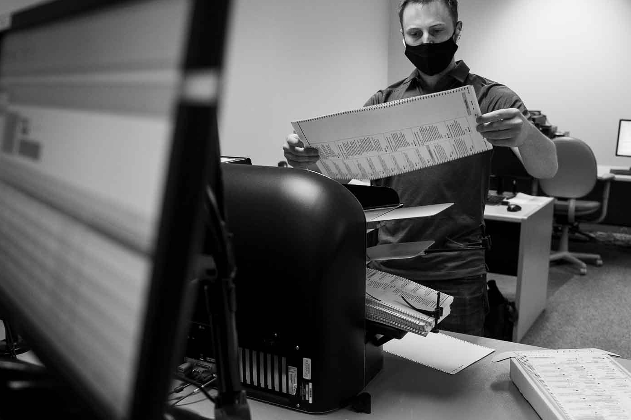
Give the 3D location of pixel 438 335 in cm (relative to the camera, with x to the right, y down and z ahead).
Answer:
(29, 30, 140)

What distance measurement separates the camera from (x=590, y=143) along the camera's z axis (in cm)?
580

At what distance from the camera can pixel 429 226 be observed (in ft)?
5.45

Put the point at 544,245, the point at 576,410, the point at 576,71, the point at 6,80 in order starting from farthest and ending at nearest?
the point at 576,71 > the point at 544,245 > the point at 576,410 > the point at 6,80

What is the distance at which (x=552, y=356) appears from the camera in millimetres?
1151

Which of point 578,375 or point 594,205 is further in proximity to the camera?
point 594,205

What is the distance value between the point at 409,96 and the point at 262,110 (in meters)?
2.59

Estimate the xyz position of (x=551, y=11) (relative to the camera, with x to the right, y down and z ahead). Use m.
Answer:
(2.34, -1.96, 5.89)

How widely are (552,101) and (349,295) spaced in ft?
18.4

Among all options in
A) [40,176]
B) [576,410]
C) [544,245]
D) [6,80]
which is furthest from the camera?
[544,245]

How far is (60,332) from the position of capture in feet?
1.50

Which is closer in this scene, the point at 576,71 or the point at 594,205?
the point at 594,205

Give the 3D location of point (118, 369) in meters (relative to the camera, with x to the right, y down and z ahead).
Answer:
(-0.13, 0.10, 0.37)

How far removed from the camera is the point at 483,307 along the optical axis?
1704mm

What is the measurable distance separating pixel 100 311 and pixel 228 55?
7.7 inches

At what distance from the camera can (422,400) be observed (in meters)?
1.08

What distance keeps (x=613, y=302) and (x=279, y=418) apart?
3521mm

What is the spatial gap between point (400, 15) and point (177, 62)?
57.3 inches

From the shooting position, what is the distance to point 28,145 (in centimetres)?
57

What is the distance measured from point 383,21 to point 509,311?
165 inches

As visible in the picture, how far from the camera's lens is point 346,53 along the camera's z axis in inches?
218

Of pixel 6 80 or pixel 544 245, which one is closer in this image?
pixel 6 80

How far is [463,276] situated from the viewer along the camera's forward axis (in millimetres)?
1638
